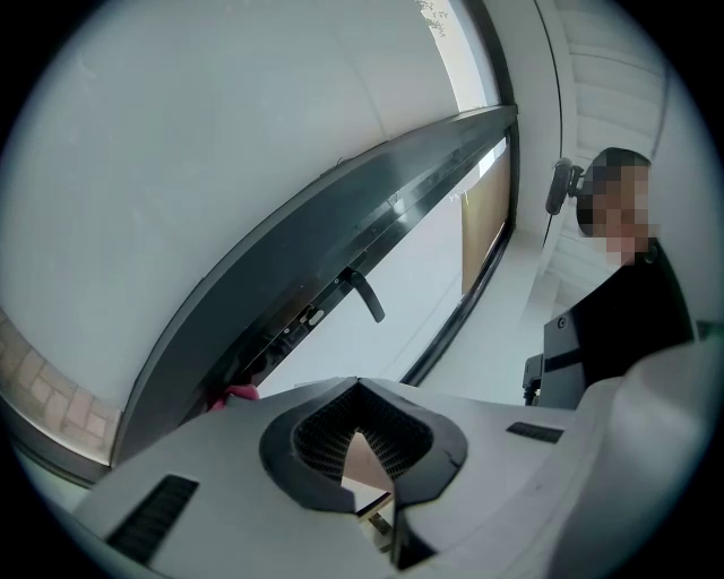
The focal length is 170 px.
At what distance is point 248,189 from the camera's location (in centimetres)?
17.5

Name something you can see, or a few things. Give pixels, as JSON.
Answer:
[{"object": "person", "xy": [623, 295]}, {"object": "handle", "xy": [364, 295]}]

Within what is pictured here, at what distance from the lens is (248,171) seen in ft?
0.543
